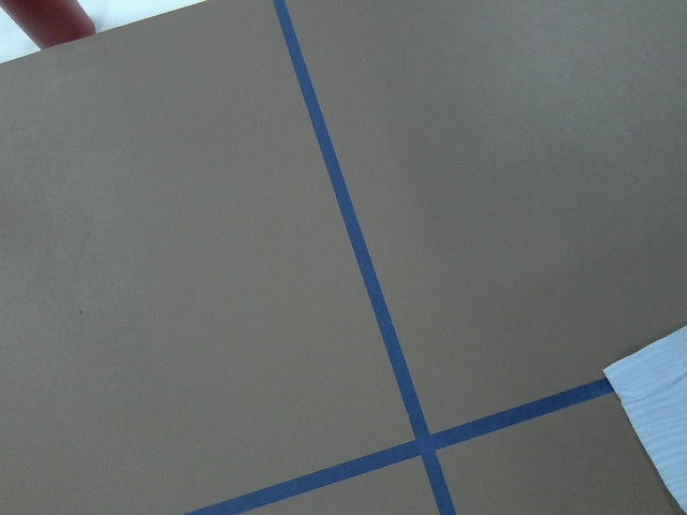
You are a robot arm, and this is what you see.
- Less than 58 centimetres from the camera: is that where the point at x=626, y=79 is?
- Yes.
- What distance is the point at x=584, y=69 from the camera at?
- Approximately 39.5 centimetres.
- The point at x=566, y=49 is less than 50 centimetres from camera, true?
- Yes.
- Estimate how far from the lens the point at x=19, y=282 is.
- Approximately 37.5 centimetres.
